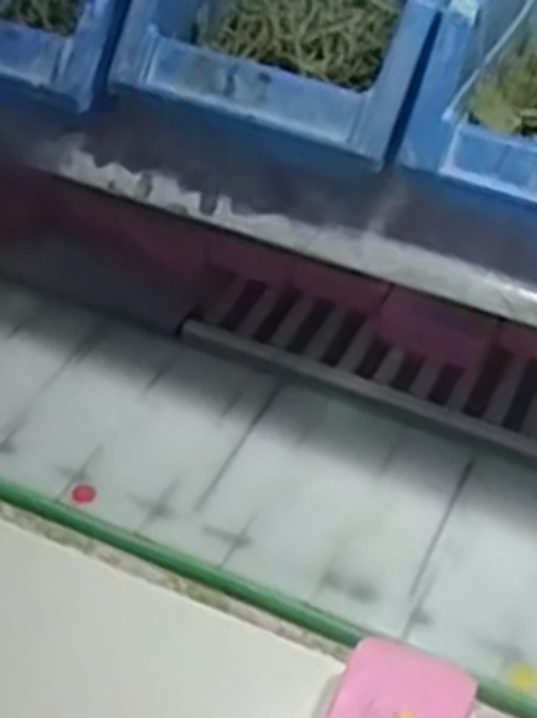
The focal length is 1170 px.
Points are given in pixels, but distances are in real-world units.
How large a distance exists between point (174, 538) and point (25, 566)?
62 millimetres

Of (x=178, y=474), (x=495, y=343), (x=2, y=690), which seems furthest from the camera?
(x=495, y=343)

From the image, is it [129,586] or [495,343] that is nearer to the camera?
[129,586]

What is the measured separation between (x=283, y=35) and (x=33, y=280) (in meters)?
0.18

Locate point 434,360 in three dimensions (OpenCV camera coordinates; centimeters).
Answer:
(8.1, 0.1, 57.6)

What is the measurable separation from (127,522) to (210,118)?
174 millimetres

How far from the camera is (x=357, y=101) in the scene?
0.45m

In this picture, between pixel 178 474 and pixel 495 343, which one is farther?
pixel 495 343

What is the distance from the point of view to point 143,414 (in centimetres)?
52.9

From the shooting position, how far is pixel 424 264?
46.5 cm

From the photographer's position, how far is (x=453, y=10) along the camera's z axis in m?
0.45

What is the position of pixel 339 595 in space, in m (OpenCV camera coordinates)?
(0.028, 0.094, 0.464)

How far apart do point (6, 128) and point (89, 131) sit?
1.47 inches

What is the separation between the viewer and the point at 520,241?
0.47 m

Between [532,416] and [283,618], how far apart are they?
0.17m

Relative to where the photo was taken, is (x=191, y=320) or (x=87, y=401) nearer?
(x=87, y=401)

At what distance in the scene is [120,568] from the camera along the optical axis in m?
0.48

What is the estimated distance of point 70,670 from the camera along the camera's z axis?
1.466 feet

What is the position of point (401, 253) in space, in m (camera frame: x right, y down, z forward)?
(0.053, -0.042, 0.470)

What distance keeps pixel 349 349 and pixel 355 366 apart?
1.3 cm

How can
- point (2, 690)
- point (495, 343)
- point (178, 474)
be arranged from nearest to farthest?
point (2, 690), point (178, 474), point (495, 343)

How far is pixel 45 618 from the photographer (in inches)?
18.14

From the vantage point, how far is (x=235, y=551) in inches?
18.76
